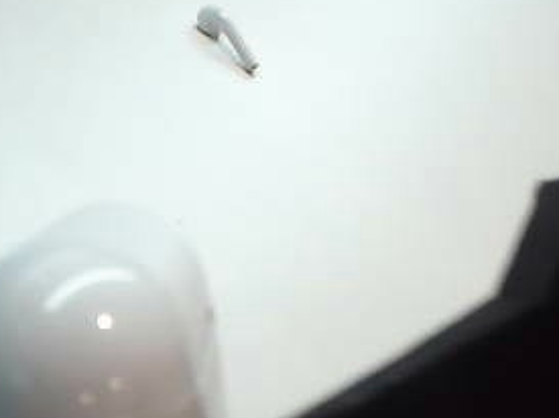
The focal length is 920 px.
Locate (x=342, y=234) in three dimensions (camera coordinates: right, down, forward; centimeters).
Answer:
(2.8, 1.1, 41.2)

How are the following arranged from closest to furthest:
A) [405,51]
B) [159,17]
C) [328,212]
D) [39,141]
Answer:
[39,141]
[328,212]
[159,17]
[405,51]

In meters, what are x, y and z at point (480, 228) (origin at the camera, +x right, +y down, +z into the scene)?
(0.102, 0.010, 0.470)

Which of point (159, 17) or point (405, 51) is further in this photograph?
point (405, 51)

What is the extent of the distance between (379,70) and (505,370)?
424mm

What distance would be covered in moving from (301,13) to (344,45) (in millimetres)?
32

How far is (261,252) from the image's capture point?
377mm

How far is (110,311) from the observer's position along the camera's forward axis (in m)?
0.071

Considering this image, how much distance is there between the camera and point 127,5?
461 millimetres

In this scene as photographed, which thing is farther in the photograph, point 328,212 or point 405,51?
point 405,51

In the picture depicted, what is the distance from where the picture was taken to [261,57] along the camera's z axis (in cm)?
48.7

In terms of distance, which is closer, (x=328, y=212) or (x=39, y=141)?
(x=39, y=141)

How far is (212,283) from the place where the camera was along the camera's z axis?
1.154 ft

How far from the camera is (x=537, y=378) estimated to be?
132 millimetres

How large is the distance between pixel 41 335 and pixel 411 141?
17.48 inches

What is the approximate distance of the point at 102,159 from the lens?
1.218ft

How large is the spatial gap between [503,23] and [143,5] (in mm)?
319

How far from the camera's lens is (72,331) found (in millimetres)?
68

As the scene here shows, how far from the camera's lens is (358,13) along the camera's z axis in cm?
58.3

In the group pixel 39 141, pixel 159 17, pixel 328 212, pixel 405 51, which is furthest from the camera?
pixel 405 51

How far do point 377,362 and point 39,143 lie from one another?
15.8 centimetres

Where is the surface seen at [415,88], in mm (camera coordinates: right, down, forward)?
(80, -71, 547)
